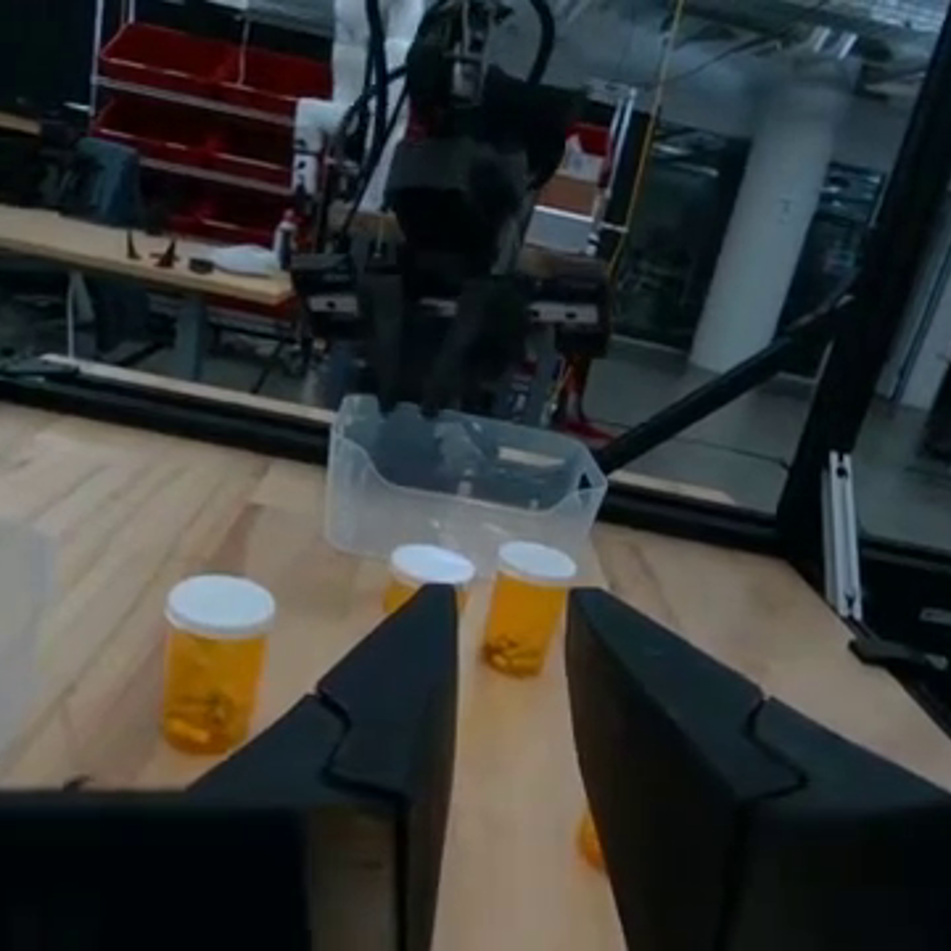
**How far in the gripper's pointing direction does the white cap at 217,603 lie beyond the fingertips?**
Roughly 23.0 centimetres

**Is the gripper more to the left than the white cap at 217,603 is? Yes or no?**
No

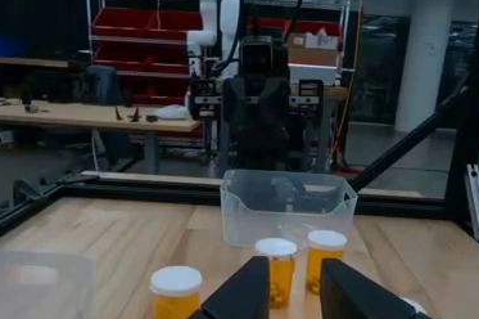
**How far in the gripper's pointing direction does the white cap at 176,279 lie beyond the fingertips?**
Roughly 23.2 centimetres

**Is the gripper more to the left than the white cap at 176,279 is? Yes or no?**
No

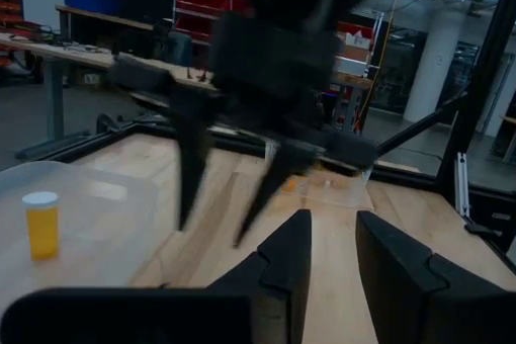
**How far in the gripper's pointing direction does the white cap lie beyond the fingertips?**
Roughly 18.1 centimetres

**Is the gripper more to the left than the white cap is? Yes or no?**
No

